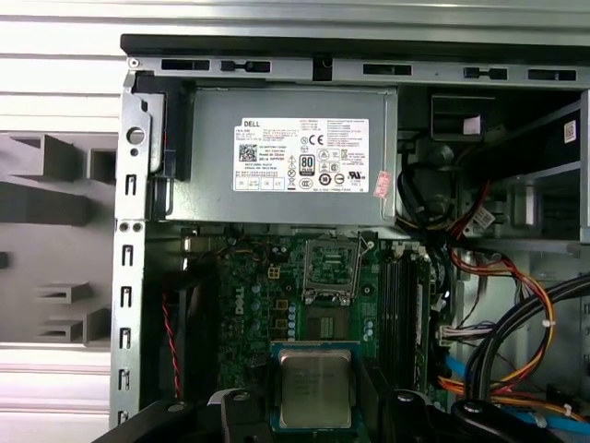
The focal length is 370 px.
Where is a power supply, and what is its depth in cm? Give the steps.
Pixel: (295, 152)
Edges: (192, 153), (394, 158)
Apparent size = √((394 - 192)² + (158 - 153)²) = 202 px
Physical size ≈ 11.6 cm
Distance = focal length × physical size / apparent size = 370 × 11.6 / 202 = 21.2 cm
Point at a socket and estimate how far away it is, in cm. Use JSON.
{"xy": [331, 268], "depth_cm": 34.8}
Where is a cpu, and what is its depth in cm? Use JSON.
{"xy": [315, 389], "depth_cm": 15.0}
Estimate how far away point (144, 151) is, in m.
0.20
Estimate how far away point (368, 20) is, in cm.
37.4
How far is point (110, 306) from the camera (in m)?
0.36
